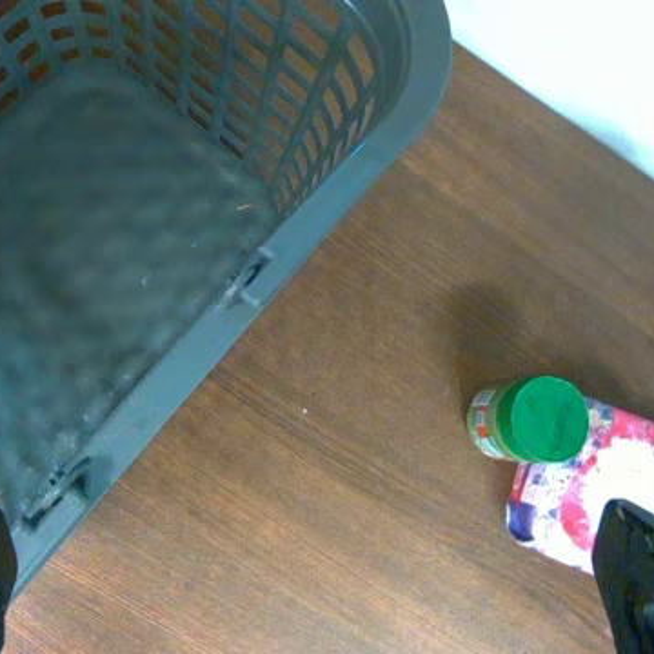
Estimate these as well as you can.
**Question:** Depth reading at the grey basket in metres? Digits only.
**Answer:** 0.468

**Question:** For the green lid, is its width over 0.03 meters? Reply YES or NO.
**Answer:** YES

